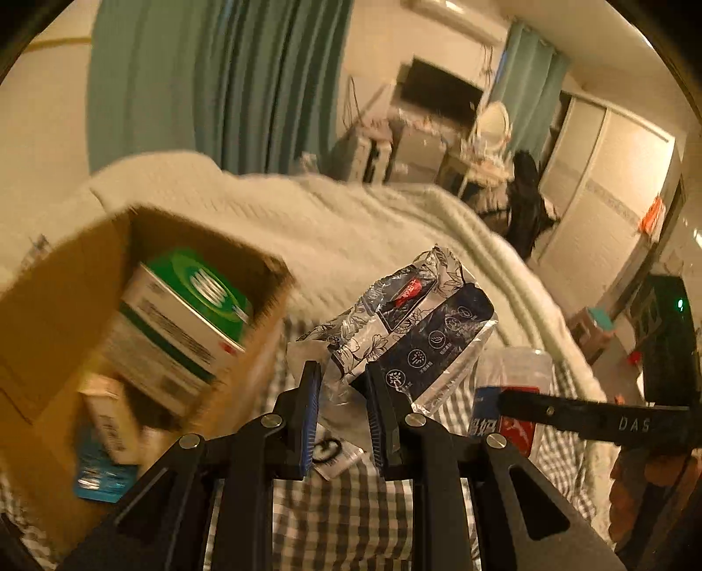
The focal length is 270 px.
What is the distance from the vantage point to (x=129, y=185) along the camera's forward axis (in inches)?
17.14

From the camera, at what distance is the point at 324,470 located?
0.225m

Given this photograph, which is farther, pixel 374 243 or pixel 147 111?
pixel 147 111

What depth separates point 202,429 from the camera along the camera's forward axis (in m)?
0.112

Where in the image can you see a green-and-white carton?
(184, 325)

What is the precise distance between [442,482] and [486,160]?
260.0 centimetres

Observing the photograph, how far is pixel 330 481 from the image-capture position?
0.215 meters

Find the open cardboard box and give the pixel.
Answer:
(57, 307)

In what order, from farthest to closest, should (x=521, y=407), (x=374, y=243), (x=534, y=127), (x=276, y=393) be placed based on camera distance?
1. (x=534, y=127)
2. (x=374, y=243)
3. (x=276, y=393)
4. (x=521, y=407)

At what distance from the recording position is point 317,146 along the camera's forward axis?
195.6cm

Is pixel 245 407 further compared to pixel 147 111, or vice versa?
pixel 147 111

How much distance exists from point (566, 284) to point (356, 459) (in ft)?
8.591

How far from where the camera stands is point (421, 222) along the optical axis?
2.078ft

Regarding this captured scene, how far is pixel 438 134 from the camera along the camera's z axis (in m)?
1.679

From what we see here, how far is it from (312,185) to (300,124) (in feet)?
5.423

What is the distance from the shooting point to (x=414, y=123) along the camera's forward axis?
1738 mm

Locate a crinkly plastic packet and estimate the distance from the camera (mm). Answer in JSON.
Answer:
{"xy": [412, 325], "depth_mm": 127}

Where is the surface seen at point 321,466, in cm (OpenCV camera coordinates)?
(-1.9, 16.2, 22.8)

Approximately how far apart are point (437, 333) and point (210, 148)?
223.0 cm

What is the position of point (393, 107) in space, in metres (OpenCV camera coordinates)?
(0.439, -1.589, 1.777)
